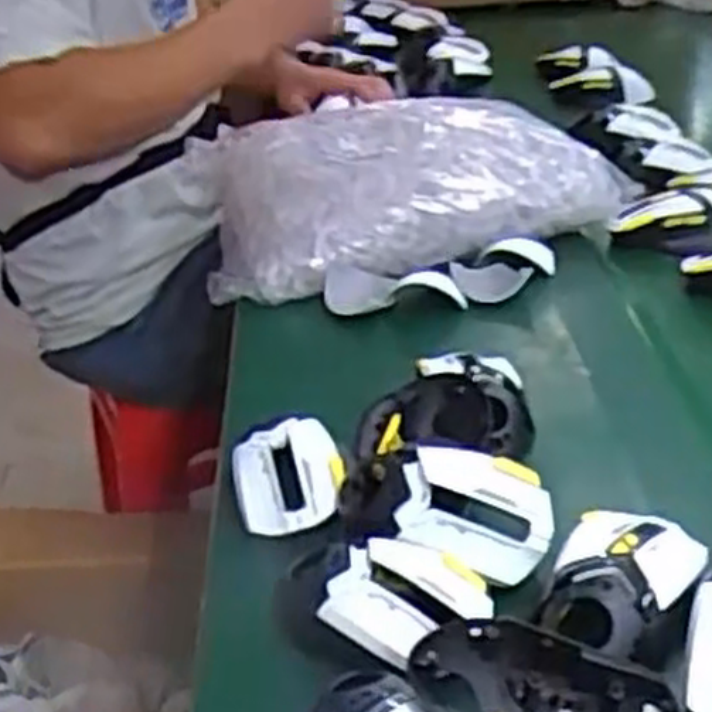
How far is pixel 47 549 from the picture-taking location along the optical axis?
3.841 ft

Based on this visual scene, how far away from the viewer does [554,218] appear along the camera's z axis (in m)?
0.919

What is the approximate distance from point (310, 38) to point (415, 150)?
2.250 feet

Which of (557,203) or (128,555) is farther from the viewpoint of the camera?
(128,555)

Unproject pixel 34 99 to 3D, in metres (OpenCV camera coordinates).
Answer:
(-0.296, -0.237, 1.027)

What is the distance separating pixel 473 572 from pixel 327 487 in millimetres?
108

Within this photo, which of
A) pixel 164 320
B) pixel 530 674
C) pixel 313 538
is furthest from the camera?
pixel 164 320

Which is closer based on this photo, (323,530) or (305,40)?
(323,530)

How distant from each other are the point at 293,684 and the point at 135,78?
67.7cm

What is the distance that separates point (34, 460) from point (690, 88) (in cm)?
149.9

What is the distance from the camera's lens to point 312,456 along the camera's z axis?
0.648m

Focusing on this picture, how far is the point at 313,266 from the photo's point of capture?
89.6 centimetres

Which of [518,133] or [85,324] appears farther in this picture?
[85,324]

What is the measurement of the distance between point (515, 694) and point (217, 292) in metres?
0.492

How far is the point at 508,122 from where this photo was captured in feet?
3.266

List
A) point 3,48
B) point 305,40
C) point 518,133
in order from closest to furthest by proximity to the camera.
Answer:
point 518,133 < point 3,48 < point 305,40

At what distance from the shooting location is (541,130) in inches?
38.72

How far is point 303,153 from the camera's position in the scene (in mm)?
1007

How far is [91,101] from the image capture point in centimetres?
103.8

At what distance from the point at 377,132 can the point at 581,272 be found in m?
0.239

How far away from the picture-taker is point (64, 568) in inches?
44.73

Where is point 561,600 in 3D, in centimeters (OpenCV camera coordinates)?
(9.7, 11.6, 51.7)

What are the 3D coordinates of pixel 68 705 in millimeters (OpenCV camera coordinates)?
(-272, 332, 1064)
